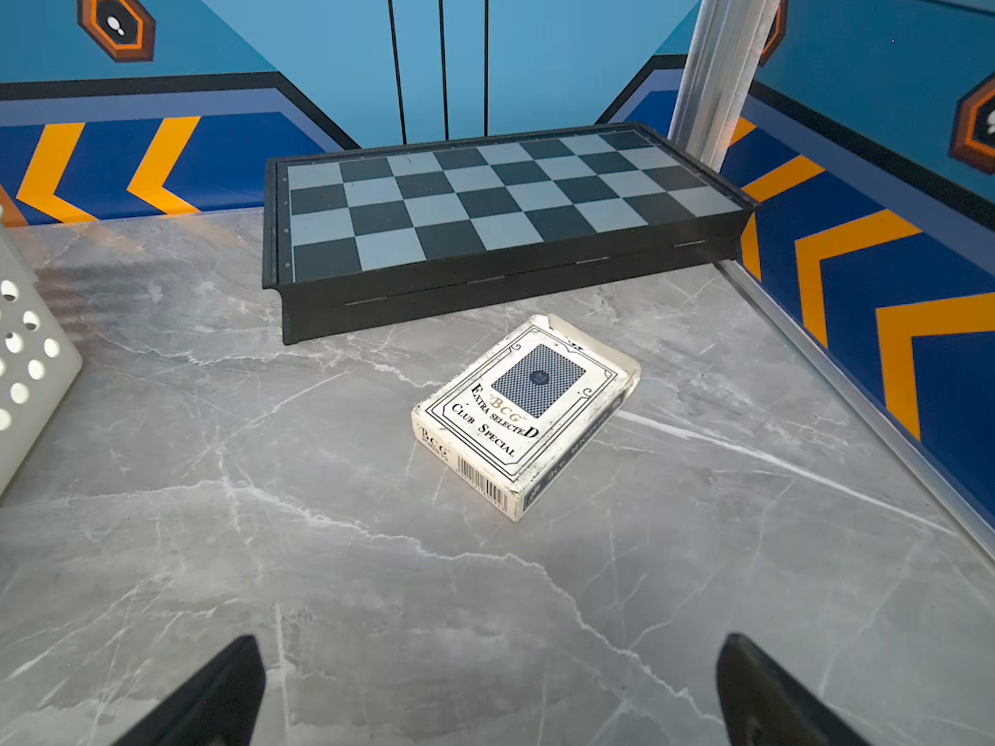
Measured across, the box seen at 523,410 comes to 7 cm.
